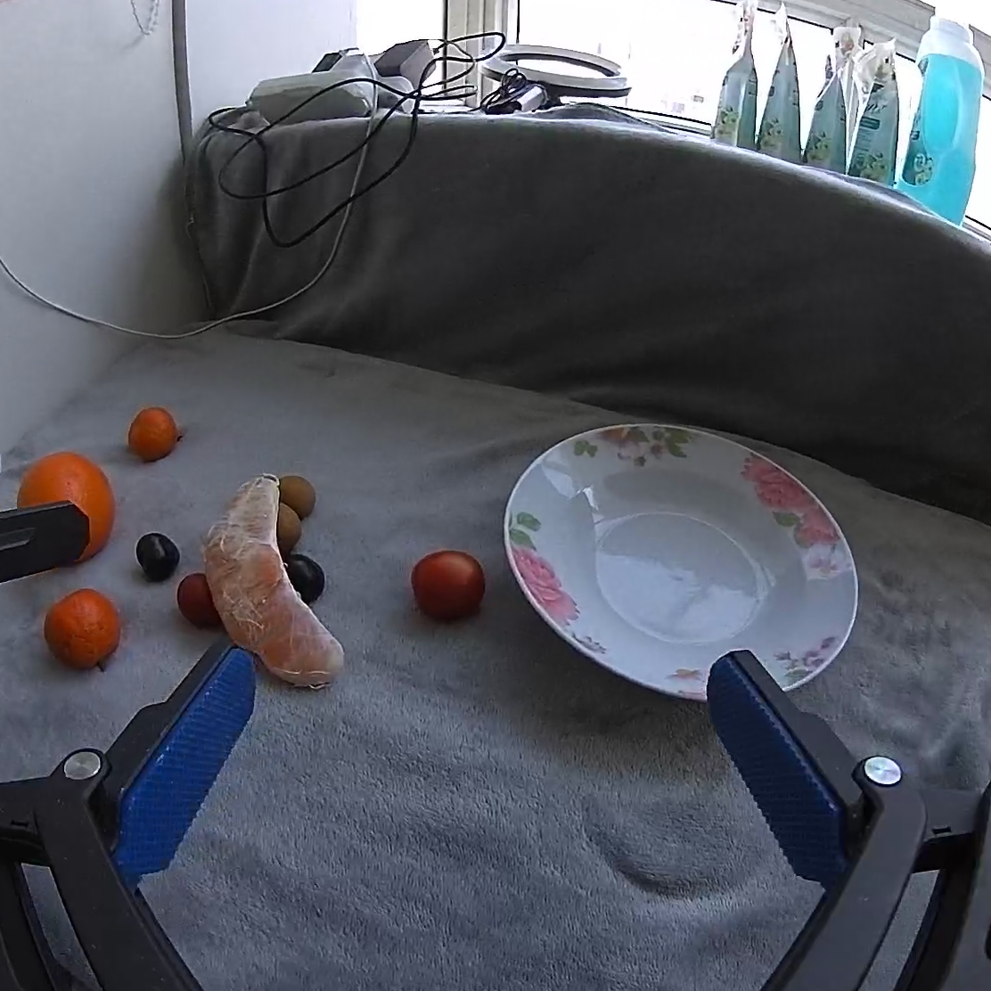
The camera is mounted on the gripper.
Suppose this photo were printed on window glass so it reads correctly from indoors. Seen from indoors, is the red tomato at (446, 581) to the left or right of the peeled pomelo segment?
right
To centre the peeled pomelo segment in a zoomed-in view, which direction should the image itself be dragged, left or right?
right
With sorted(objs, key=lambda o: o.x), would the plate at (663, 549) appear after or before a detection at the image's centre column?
after
